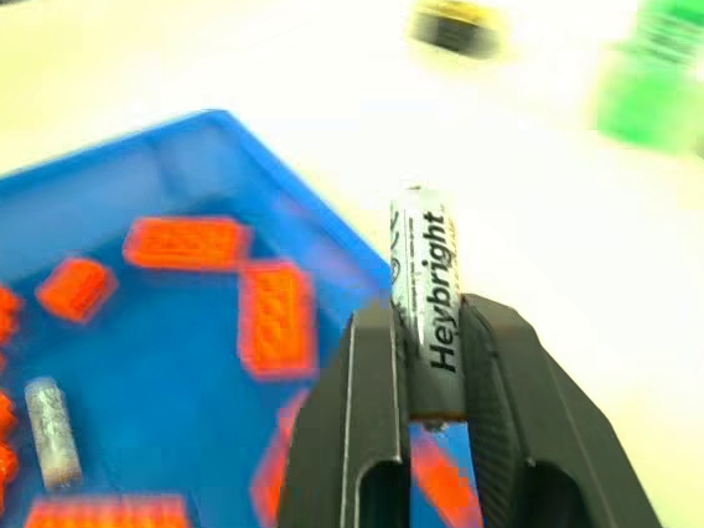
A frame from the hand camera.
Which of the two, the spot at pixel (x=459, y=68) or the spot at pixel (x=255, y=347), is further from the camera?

spot at pixel (x=459, y=68)

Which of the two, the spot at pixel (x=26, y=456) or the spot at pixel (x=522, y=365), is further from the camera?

spot at pixel (x=26, y=456)

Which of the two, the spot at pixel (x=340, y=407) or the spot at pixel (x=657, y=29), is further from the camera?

spot at pixel (x=657, y=29)

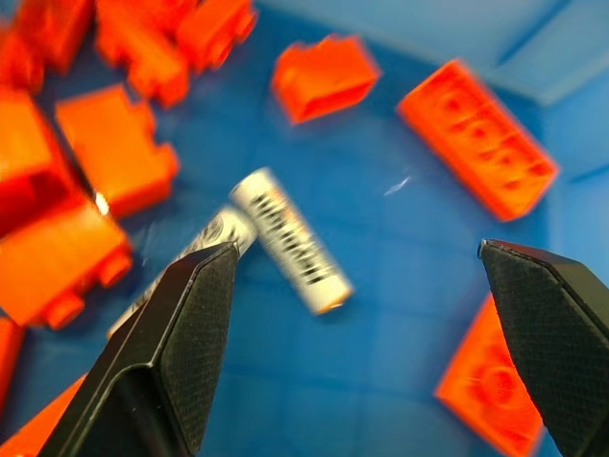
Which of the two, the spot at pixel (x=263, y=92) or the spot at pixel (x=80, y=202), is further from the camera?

spot at pixel (x=263, y=92)

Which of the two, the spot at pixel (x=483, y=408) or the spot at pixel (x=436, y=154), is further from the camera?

spot at pixel (x=436, y=154)

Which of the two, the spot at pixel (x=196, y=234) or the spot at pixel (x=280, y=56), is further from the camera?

spot at pixel (x=280, y=56)

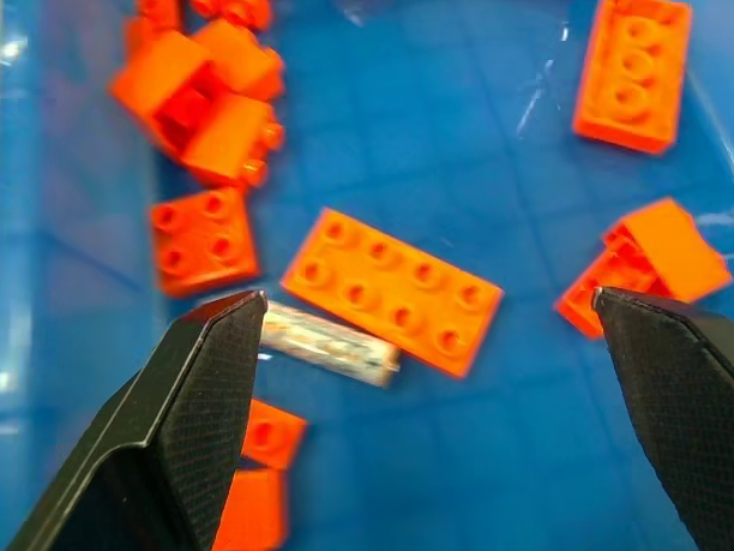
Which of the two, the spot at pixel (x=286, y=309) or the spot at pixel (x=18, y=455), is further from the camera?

spot at pixel (x=286, y=309)

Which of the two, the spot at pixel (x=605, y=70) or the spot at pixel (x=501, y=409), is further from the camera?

spot at pixel (x=605, y=70)

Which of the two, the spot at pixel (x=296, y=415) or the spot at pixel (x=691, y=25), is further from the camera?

spot at pixel (x=691, y=25)

